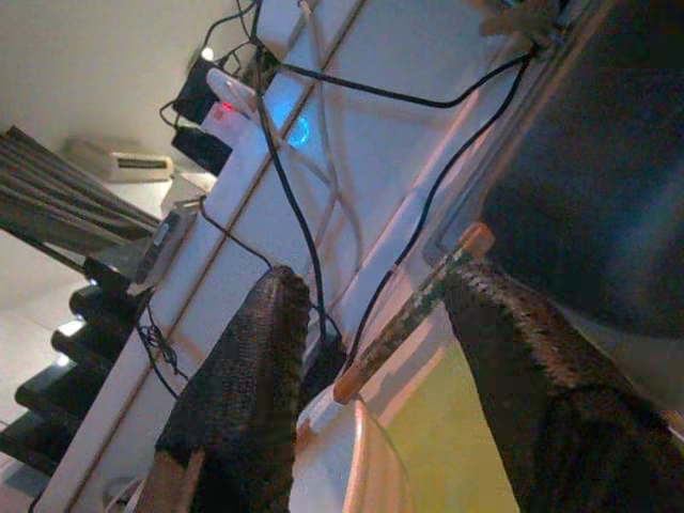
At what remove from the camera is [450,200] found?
47.7 cm

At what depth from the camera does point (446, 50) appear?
47.1 cm

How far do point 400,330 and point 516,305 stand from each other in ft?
0.298

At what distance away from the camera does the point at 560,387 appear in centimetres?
6.1

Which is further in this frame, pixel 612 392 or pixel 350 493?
pixel 350 493

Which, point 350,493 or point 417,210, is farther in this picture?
point 417,210

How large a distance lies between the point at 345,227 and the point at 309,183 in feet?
0.219

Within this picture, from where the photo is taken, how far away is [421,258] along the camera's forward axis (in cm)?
46.3

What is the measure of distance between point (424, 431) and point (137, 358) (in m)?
0.418

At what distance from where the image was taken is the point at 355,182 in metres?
0.502

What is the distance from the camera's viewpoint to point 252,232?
0.504 metres

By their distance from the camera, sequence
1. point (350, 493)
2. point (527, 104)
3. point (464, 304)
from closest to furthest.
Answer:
point (464, 304) < point (350, 493) < point (527, 104)

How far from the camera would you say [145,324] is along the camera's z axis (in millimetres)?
510

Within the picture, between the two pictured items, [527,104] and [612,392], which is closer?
[612,392]

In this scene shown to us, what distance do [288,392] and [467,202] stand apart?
40.2 cm

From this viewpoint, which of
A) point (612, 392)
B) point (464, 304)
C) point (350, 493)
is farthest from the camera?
point (350, 493)

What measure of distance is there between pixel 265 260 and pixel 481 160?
10.55 inches

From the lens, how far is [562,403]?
6.0 centimetres

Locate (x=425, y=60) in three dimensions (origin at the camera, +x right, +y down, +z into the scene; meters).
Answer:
(0.088, -0.217, 0.472)

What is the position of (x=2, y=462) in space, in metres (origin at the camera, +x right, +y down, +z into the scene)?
(-0.520, 0.309, 0.654)

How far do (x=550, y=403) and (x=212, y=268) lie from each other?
488 millimetres

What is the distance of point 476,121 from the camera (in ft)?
1.586

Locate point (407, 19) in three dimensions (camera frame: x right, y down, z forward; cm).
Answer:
(6.6, -25.6, 46.0)
